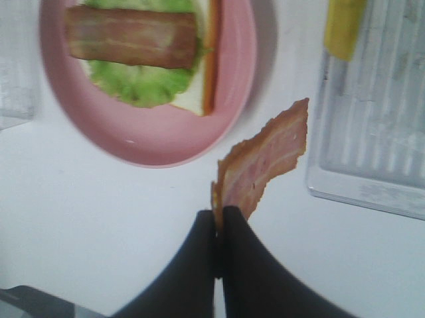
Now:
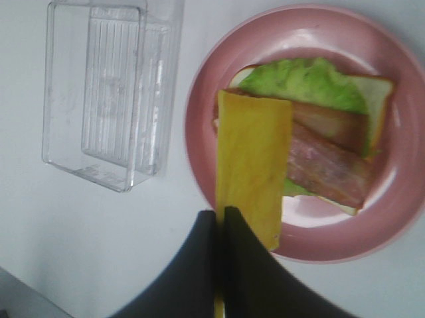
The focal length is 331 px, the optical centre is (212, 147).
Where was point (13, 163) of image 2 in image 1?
out of view
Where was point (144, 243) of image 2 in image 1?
[33, 191]
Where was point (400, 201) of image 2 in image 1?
[238, 95]
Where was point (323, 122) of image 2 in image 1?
[161, 27]
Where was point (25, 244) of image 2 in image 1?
out of view
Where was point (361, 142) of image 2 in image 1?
[193, 40]
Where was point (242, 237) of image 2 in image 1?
on the gripper
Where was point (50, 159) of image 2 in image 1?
out of view
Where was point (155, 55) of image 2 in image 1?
out of view
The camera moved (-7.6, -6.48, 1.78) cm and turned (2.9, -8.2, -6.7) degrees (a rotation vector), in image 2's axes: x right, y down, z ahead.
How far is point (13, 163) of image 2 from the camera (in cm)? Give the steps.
Same point in image 1: out of view, so can't triangulate
Depth ≈ 50.2 cm
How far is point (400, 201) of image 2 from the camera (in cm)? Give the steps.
Same point in image 1: (238, 95)
Lens distortion: small
Corrected for the turn = (238, 95) rotated by (-2.9, 8.2, 6.7) degrees = (291, 117)
Disparity in x = 291 − 400 = -109 px
Pixels from centre = 291 − 212 = 79 px
Depth = (focal length × move right − pixels from centre × move ahead) ÷ disparity = (331 × (-7.6) − 79 × 1.78) ÷ (-109) = (-2515.6 − 140.62) ÷ (-109) = -2656.22 ÷ (-109) = 24.4 cm
